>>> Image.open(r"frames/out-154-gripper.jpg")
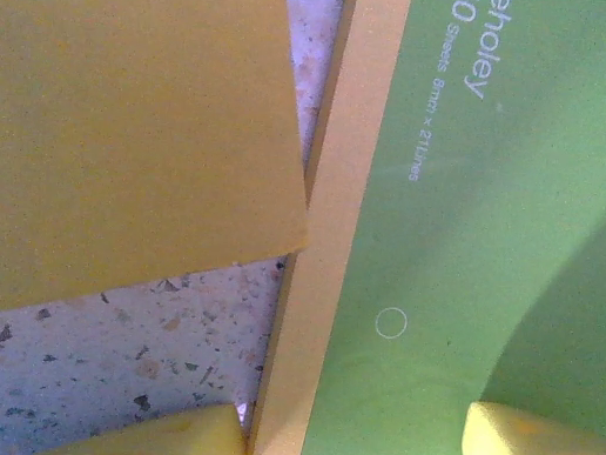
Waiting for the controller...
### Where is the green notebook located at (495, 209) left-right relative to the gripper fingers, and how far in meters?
Right 0.029 meters

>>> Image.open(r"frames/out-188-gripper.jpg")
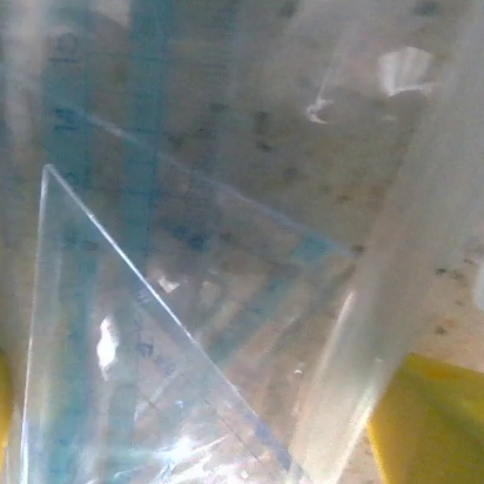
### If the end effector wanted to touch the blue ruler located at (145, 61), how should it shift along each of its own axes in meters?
Left 0.006 meters, up 0.062 meters and back 0.001 meters

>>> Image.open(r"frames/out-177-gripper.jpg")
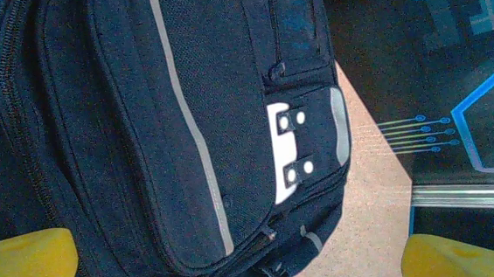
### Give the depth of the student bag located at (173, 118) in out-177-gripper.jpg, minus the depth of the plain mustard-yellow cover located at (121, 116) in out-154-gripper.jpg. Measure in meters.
0.181 meters

